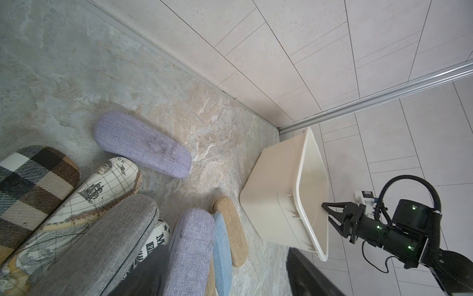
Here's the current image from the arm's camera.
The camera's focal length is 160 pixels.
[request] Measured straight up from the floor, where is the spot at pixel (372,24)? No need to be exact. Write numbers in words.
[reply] three hundred sixty millimetres
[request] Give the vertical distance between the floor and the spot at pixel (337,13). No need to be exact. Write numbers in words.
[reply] three hundred five millimetres
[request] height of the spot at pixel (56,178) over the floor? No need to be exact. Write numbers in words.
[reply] thirty-three millimetres
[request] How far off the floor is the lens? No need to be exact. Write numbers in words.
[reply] two hundred ninety-two millimetres
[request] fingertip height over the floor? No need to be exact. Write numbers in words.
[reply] two hundred twenty-two millimetres
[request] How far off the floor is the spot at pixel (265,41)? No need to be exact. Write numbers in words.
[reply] one hundred sixty-six millimetres
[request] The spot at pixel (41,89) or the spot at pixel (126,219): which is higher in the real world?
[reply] the spot at pixel (126,219)
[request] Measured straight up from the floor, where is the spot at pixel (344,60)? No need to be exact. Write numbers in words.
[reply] three hundred millimetres
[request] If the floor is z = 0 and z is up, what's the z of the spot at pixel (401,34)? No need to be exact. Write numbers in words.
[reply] four hundred thirteen millimetres
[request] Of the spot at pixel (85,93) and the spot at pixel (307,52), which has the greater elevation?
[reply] the spot at pixel (307,52)
